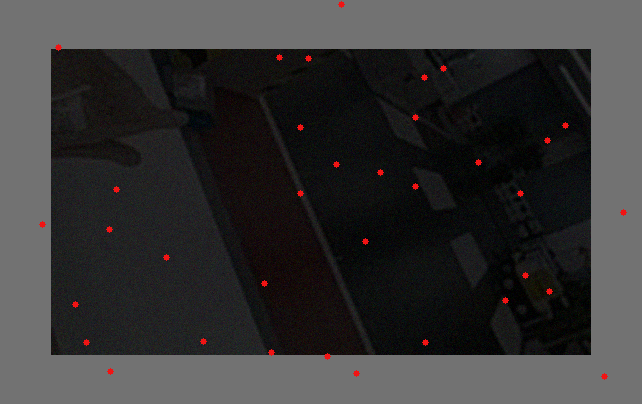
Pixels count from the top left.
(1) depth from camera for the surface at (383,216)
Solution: 4.71 m
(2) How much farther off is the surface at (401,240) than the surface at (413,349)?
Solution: 0.97 m
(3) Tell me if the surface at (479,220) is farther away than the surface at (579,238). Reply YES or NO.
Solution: NO
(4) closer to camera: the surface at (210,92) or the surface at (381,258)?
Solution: the surface at (210,92)
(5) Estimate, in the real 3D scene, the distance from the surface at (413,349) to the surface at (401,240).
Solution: 1.16 m
